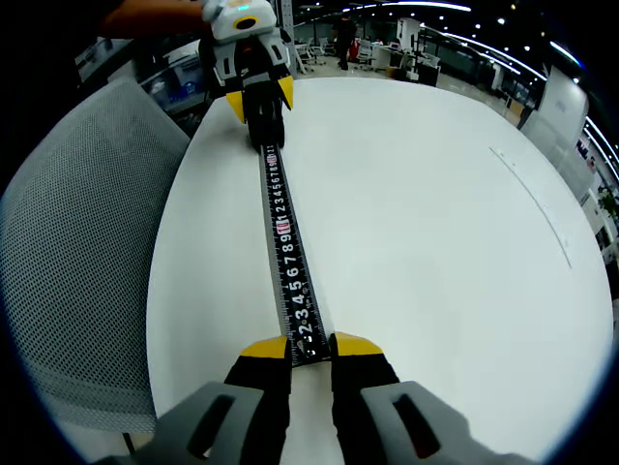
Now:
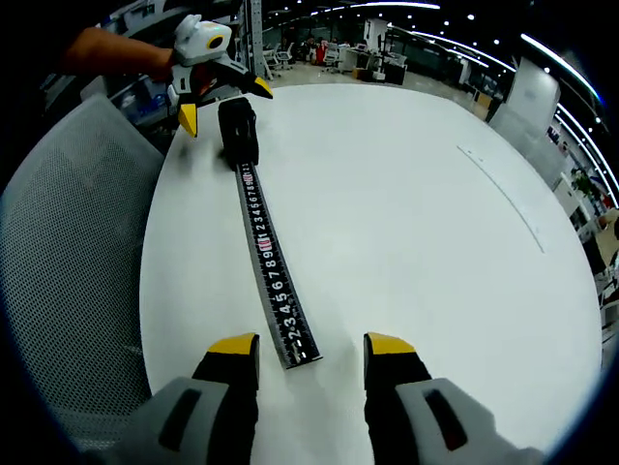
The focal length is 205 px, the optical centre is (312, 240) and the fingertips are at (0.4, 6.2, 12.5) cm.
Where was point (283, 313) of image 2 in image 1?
[296, 303]
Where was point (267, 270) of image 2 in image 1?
[283, 255]
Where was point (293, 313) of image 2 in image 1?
[306, 304]
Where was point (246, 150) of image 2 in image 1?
[270, 131]
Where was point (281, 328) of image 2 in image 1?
[292, 321]
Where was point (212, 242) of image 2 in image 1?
[228, 224]
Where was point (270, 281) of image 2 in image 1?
[284, 267]
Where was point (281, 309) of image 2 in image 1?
[294, 299]
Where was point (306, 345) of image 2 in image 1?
[317, 342]
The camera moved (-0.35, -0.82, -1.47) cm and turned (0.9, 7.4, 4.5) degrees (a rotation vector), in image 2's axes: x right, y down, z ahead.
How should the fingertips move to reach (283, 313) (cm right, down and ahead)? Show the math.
Same point in image 1: (296, 303)
Lens distortion: small
Corrected for the turn = (296, 303) rotated by (-0.9, -7.4, -4.5) degrees = (274, 310)
Disparity in x = 274 - 283 = -9 px, too small to triangulate
Estimated depth: about 13.9 cm
Right of the camera: about -2.0 cm
Down from the camera: about 5.2 cm
From the fingertips = (right, down, depth) - fingertips = (-2.0, 5.2, 13.9) - (0.4, 6.2, 12.5) = (-2.4, -1.0, 1.4) cm
Between the fingers? maybe
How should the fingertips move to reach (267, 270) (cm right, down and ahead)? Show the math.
Same point in image 1: (283, 255)
Lens distortion: small
Corrected for the turn = (283, 255) rotated by (-0.9, -7.4, -4.5) degrees = (257, 262)
Disparity in x = 257 - 267 = -10 px
Pixels from centre = 257 - 312 = -55 px
Depth = (focal length * move right - pixels from centre * move ahead) / disparity = (205 * (-0.35) - (-55) * (-1.47)) / (-10) = (-71.75 - 80.85) / (-10) = -152.6 / (-10) = 15.3 cm
Right of the camera: about -3.4 cm
Down from the camera: about 2.4 cm
From the fingertips = (right, down, depth) - fingertips = (-3.4, 2.4, 15.3) - (0.4, 6.2, 12.5) = (-3.8, -3.8, 2.8) cm
Between the fingers? no
